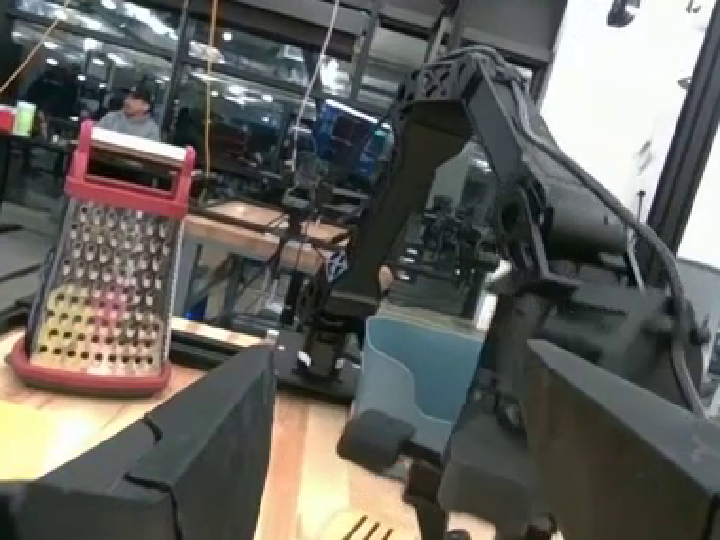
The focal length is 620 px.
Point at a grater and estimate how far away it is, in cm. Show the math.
Location: (90, 347)
Edge pixels: (83, 390), (148, 141)
Size in the image = √((148 − 83)² + (390 − 141)²) = 257 px
True size ≈ 25.2 cm
Distance from the camera = focal length × true size / size in the image = 620 × 25.2 / 257 = 60.8 cm
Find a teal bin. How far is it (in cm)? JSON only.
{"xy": [402, 389], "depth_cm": 57.0}
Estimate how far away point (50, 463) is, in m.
0.48
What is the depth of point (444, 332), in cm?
72.9
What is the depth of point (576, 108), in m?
4.69
